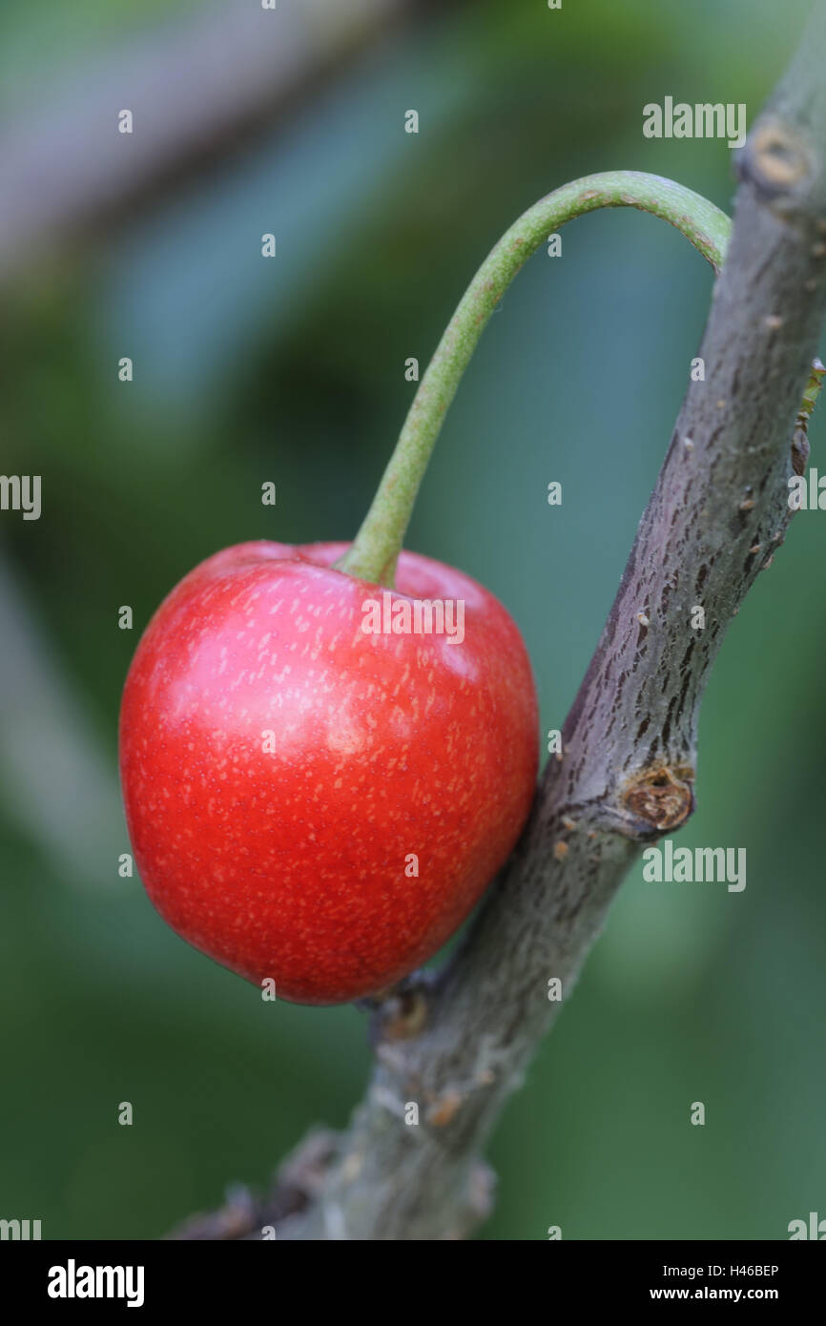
- the red cherry physical width (metres): 0.020
